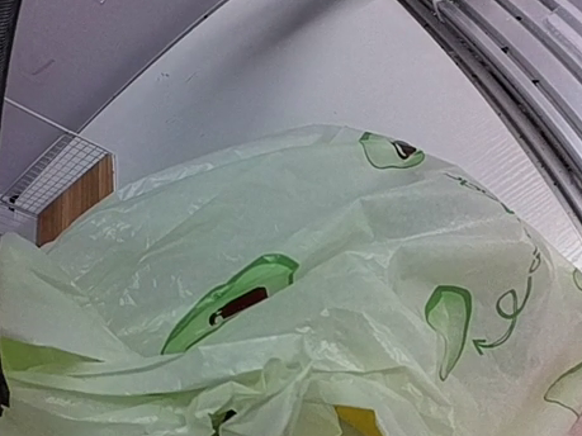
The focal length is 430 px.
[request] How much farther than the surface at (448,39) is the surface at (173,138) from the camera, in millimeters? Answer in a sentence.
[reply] It's 150 mm deeper.
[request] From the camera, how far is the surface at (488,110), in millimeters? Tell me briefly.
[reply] Somewhere near 303 mm.
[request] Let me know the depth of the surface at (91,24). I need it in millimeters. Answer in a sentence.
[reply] The depth is 530 mm.
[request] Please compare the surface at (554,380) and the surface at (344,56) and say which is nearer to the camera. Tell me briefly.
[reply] The surface at (554,380), by the look of it.
